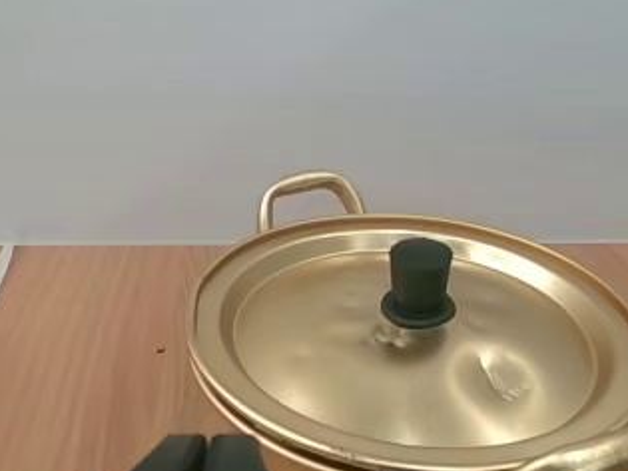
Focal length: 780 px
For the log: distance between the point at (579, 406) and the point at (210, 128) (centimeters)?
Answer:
The Euclidean distance from the point at (579, 406) to the point at (210, 128) measures 28.1cm.
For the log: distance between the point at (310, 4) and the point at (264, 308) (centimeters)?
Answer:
The Euclidean distance from the point at (310, 4) to the point at (264, 308) measures 20.2cm.
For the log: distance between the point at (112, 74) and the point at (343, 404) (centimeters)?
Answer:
The Euclidean distance from the point at (112, 74) to the point at (343, 404) measures 27.1cm.
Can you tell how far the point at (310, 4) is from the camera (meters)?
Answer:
The z-distance from the camera to the point at (310, 4) is 0.430m.
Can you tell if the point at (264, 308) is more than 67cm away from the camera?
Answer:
no
